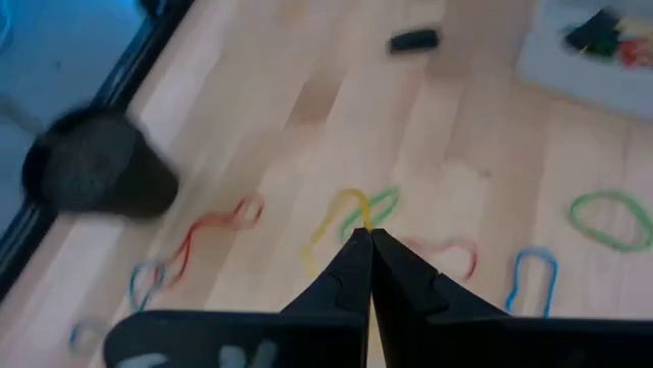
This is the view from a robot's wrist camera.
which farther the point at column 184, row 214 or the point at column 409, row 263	the point at column 184, row 214
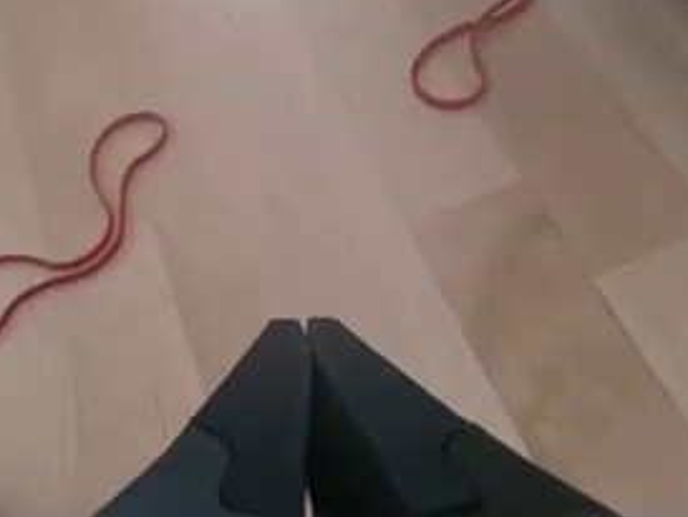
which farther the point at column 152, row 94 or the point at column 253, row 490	the point at column 152, row 94
